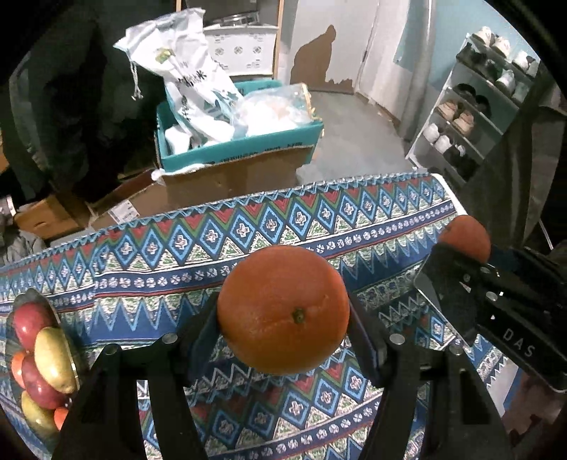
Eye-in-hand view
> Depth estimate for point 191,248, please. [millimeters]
230 mm
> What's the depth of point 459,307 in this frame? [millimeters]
228 mm
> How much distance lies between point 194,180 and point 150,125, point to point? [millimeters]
210 mm
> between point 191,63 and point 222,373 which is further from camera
point 191,63
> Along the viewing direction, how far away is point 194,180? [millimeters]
399 mm
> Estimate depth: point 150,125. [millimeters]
398 mm
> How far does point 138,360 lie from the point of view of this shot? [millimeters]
60 mm
